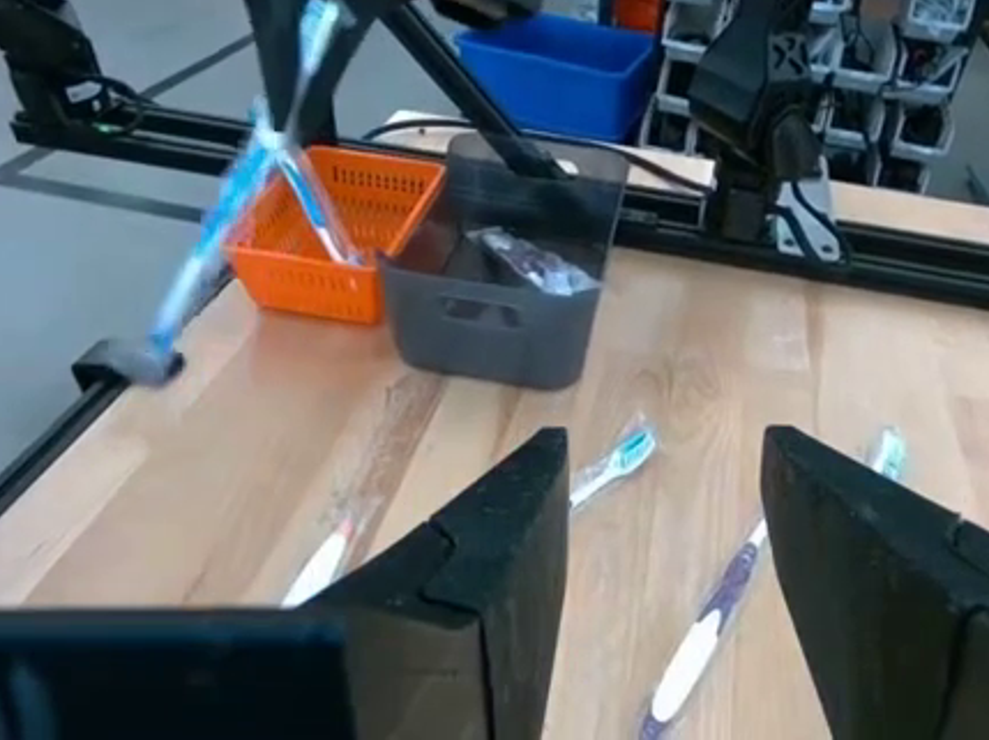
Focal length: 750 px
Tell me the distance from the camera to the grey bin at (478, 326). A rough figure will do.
Roughly 447 mm from the viewpoint.
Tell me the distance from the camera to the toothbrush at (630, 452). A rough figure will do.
Roughly 431 mm from the viewpoint.
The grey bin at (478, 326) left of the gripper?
yes
